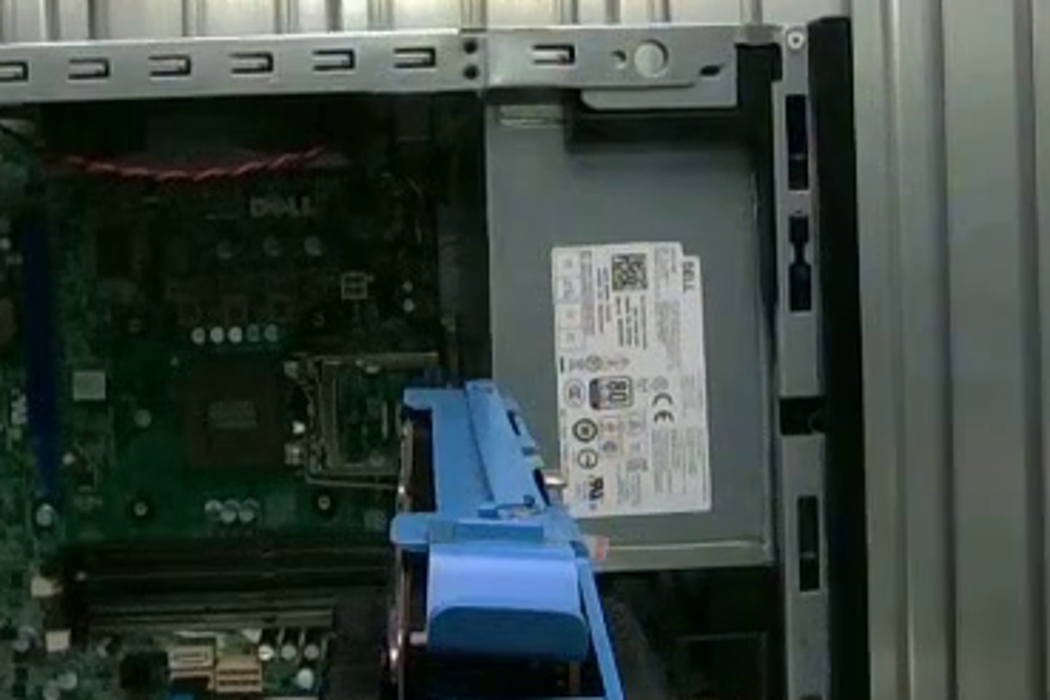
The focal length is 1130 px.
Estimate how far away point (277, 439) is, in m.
0.455
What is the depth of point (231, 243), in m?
0.450
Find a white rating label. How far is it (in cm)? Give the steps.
Location: (627, 385)
Edge pixels: (625, 245), (637, 515)
Size in pixels = √((637 − 625)² + (515 − 245)²) = 270 px
Real size ≈ 7.7 cm
Depth = focal length × real size ÷ size in pixels = 1130 × 7.7 ÷ 270 = 32.2 cm
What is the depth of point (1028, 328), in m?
0.487
